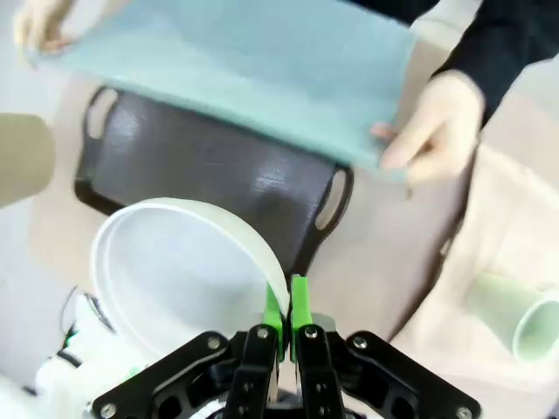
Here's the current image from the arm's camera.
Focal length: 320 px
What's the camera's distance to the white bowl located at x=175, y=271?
About 17.1 cm.
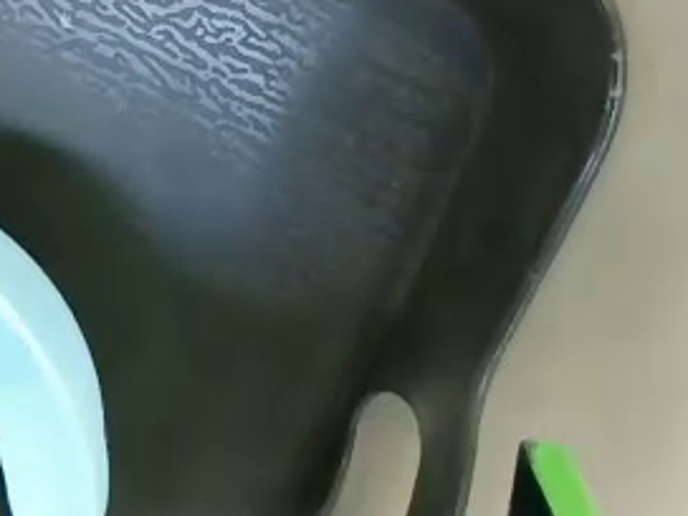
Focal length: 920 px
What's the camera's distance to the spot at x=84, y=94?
About 18.9 cm.
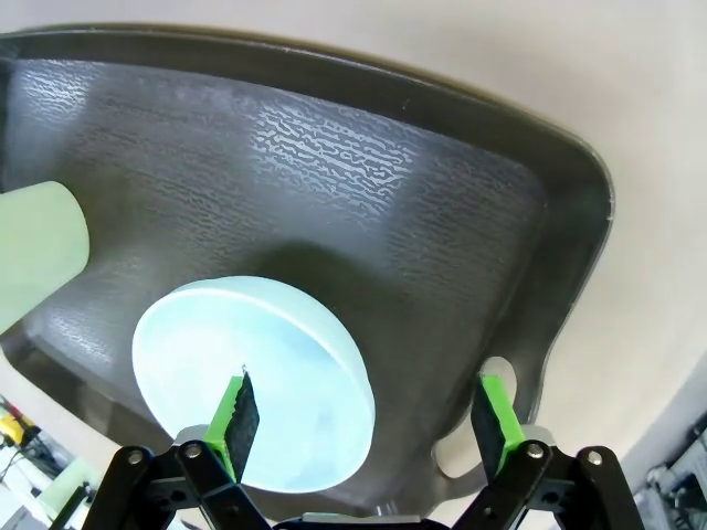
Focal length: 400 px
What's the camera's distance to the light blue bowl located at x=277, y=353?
About 14.9 cm.
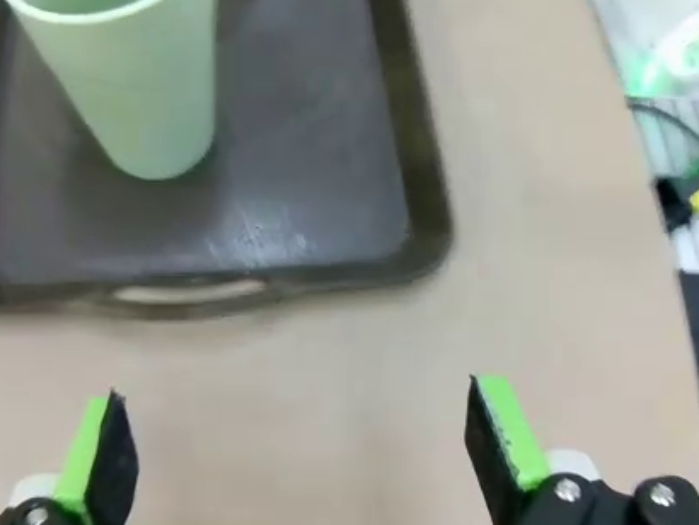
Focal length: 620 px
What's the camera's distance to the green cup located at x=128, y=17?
About 19.1 cm.
